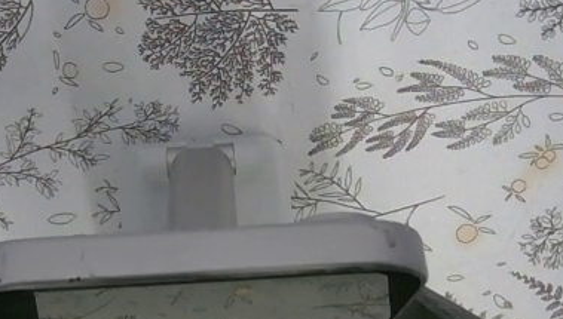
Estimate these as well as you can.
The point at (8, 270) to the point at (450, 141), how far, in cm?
About 20.7 cm.
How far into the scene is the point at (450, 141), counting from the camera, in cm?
26.2 cm, roughly.
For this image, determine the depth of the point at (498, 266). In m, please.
Maybe 0.270 m.
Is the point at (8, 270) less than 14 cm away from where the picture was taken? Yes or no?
Yes.
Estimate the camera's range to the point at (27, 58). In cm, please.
24.2 cm, roughly.
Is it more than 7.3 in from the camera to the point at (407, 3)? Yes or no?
Yes.
